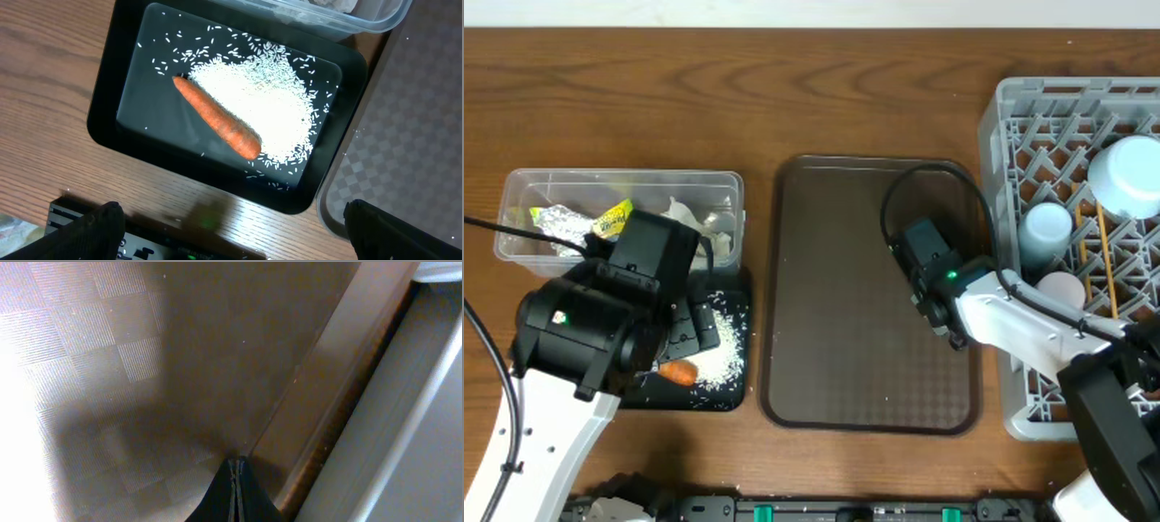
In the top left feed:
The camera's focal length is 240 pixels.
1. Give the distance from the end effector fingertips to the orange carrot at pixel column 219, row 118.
18.3cm.
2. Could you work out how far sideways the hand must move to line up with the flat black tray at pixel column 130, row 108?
13.1cm to the left.
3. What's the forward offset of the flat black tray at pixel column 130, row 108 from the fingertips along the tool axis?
21.1cm.
